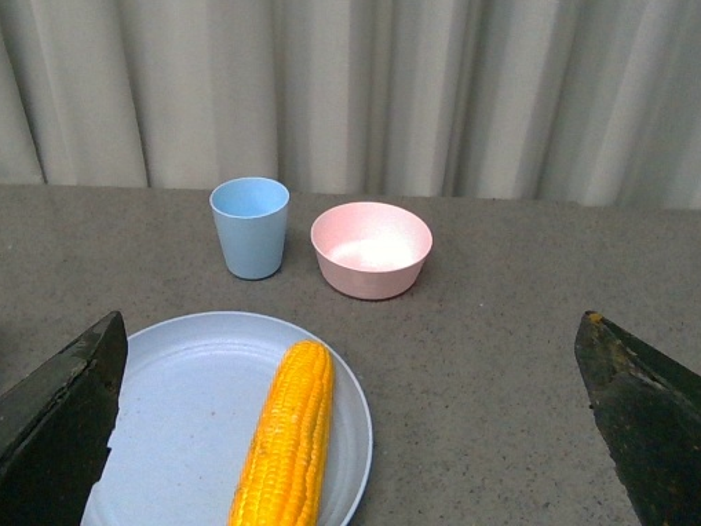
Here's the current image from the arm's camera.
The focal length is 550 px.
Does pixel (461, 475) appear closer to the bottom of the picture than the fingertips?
yes
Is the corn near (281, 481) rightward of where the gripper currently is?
no
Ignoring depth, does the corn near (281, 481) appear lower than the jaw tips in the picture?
yes
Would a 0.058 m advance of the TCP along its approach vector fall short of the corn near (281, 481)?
yes
